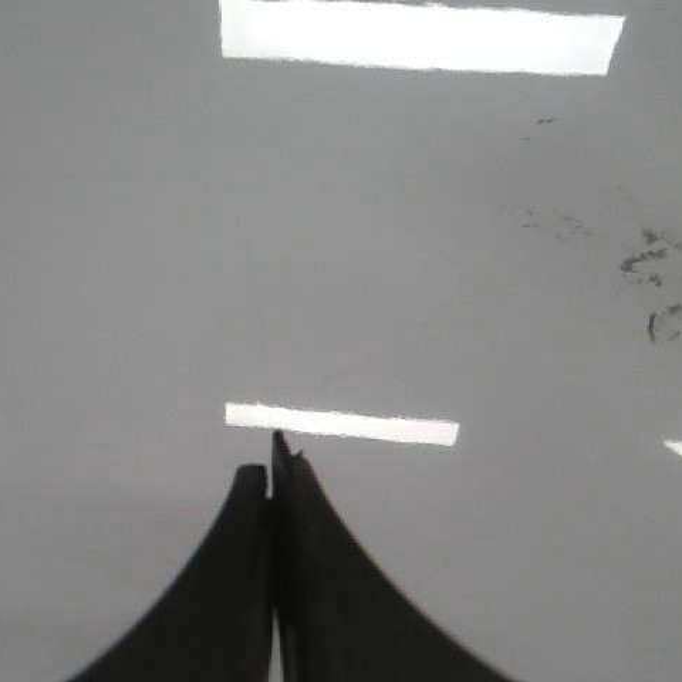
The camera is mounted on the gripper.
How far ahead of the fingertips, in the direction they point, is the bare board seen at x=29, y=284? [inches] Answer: about 9.5 in
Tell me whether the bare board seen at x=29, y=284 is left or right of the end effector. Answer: left
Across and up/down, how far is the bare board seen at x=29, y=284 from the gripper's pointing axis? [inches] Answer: 4.9 in left, 1.4 in down
